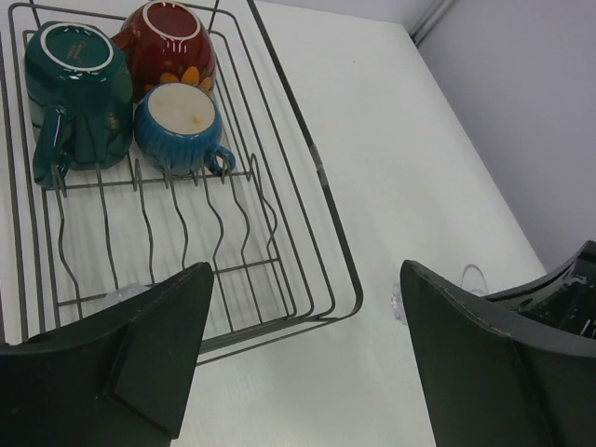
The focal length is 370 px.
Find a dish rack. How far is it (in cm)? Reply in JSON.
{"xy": [127, 223], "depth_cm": 36.4}
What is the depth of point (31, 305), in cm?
30.1
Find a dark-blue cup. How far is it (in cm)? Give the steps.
Location: (177, 116)
Endpoints: (163, 83), (192, 170)
Size in pixels = √((192 − 163)² + (170 − 83)²) = 92 px
Actual size ≈ 8.6 cm
Depth = focal length × actual size / size in pixels = 370 × 8.6 / 92 = 34.6 cm
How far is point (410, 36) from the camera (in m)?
0.832
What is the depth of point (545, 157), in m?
0.653
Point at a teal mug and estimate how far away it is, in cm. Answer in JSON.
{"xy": [79, 86], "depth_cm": 26.8}
